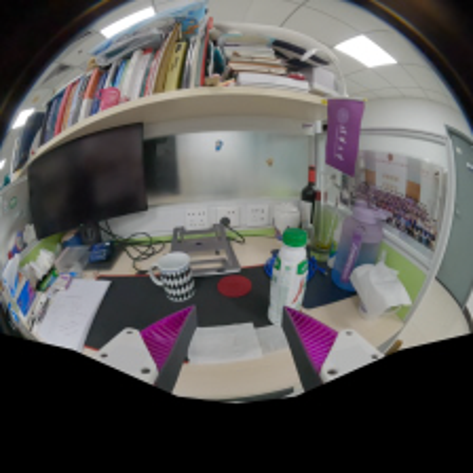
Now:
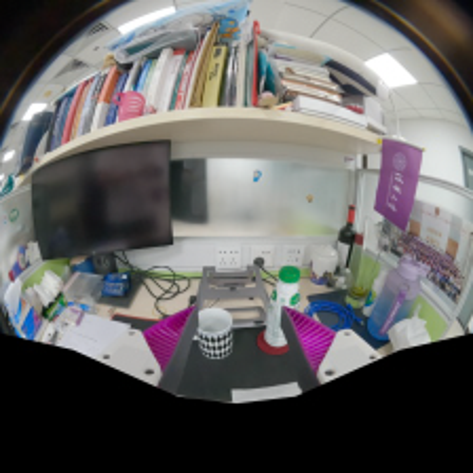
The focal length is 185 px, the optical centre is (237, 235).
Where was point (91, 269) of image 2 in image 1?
[80, 242]
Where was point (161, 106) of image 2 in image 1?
[133, 95]
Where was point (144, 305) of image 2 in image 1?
[124, 266]
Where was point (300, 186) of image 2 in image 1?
[260, 152]
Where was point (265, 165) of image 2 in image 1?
[225, 136]
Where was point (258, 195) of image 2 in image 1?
[221, 162]
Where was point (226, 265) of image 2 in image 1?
[196, 226]
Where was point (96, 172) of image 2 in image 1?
[82, 155]
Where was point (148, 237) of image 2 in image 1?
[126, 205]
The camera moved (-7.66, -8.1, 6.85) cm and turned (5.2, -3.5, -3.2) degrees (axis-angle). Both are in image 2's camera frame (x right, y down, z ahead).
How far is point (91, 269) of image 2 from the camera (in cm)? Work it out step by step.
In image 1: (80, 242)
Lens distortion: too large to triangulate
Estimated depth ≈ 53.2 cm
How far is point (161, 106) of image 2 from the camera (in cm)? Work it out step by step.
In image 1: (133, 95)
Lens distortion: too large to triangulate
Estimated depth ≈ 31.4 cm
